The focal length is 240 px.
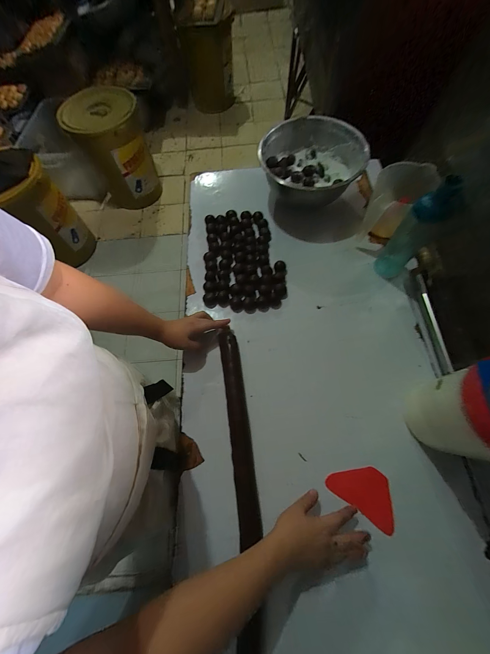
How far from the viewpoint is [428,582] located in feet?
1.427

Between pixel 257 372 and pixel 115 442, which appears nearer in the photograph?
pixel 115 442

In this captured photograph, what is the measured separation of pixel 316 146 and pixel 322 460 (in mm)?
929

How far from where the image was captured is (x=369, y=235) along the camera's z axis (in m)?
0.719

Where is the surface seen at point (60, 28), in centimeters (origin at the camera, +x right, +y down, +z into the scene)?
(-110.3, -178.7, 146.1)

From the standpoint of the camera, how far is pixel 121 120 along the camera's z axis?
1.285 m

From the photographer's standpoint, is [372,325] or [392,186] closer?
[372,325]

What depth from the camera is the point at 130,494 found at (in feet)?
1.007

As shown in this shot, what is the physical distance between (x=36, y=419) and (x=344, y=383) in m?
0.561

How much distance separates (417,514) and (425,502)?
2.9 cm

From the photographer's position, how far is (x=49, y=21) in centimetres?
149.7

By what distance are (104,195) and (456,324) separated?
2.133 meters

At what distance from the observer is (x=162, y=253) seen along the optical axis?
1.587 m

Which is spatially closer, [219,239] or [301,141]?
[219,239]

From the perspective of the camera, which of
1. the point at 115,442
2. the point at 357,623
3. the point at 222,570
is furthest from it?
the point at 357,623

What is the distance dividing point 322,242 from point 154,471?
0.719 meters

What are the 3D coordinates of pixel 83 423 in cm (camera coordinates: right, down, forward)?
(-15.0, 9.0, 22.7)

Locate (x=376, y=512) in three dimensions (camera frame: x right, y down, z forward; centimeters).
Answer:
(25.6, 36.2, 47.6)

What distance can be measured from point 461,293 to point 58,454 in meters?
0.793

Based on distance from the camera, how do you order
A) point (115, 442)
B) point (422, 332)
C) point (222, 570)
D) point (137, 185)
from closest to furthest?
point (115, 442) < point (222, 570) < point (422, 332) < point (137, 185)

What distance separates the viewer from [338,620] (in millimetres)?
428

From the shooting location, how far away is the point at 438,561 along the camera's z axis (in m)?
0.448

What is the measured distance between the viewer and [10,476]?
0.546 ft
